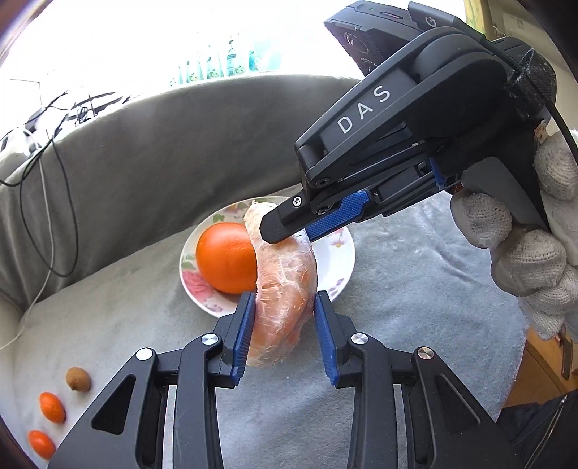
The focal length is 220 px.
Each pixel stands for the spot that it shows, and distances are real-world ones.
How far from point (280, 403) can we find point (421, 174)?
0.183 meters

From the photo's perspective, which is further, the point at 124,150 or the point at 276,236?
the point at 124,150

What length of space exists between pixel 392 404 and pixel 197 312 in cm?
19.5

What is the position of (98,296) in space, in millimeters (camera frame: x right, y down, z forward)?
(-239, 73, 203)

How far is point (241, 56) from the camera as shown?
49.7 centimetres

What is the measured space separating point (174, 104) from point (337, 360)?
0.991ft

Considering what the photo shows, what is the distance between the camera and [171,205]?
29.1 centimetres

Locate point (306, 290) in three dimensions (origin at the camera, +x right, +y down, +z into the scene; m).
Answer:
(0.011, 0.027, 0.116)

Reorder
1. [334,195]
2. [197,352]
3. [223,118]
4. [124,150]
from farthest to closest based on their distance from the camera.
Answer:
[223,118] → [124,150] → [334,195] → [197,352]

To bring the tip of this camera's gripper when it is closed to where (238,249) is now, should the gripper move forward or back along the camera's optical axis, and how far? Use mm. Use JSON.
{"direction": "forward", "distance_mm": 46}

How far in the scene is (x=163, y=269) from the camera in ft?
0.790

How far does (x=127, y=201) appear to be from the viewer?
0.243 meters

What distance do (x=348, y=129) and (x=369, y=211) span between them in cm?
7.8

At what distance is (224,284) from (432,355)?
161mm

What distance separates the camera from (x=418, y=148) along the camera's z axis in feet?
0.233

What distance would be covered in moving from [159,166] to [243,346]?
26.5cm

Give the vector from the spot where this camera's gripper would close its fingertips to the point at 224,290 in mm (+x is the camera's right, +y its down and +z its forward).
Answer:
(-53, 10, 58)

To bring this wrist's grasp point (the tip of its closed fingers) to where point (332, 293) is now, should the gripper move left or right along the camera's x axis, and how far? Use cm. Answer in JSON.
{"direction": "right", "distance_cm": 4.0}

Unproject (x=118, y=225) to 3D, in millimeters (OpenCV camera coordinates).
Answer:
(-236, -21, 250)

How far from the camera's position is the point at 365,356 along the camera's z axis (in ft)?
0.219

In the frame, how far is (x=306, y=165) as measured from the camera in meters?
0.081

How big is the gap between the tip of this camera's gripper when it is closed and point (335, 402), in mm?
95

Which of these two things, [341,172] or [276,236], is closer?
[341,172]

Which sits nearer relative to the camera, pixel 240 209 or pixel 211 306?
pixel 211 306

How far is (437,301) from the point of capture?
18.6 centimetres

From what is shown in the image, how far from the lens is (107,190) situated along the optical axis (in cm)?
21.7

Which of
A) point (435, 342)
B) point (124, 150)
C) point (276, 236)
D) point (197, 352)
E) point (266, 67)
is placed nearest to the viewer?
point (197, 352)
